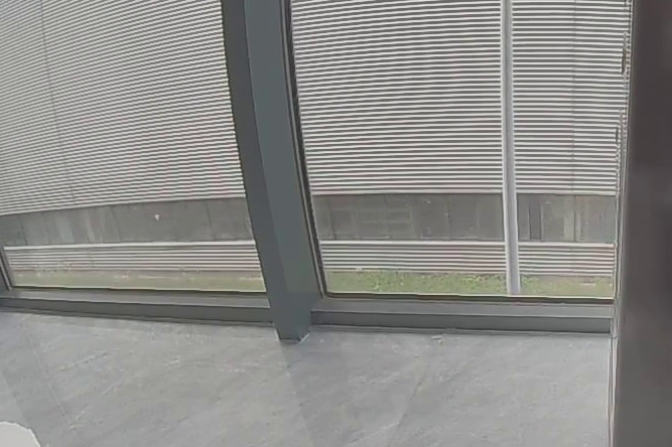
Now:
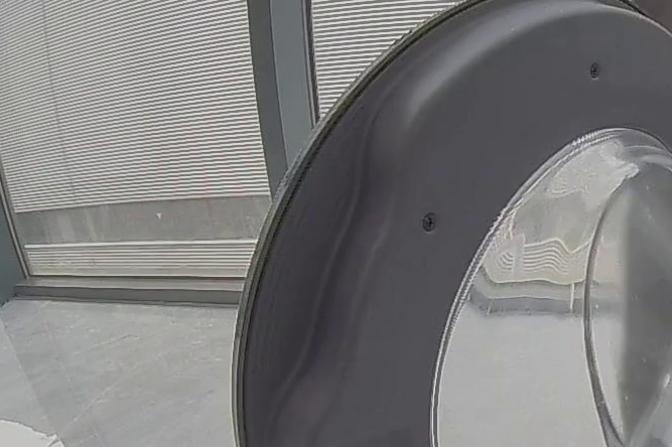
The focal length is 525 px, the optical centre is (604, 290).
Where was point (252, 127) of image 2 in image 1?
[233, 129]
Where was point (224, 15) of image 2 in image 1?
[201, 16]
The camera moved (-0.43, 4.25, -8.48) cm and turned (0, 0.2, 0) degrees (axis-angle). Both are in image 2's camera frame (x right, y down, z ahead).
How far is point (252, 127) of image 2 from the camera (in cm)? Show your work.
In image 1: (233, 129)
Lens distortion: too large to triangulate
Depth ~ 119.4 cm
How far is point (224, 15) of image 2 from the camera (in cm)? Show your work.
In image 1: (201, 16)
Lens distortion: too large to triangulate
Depth ~ 106.2 cm
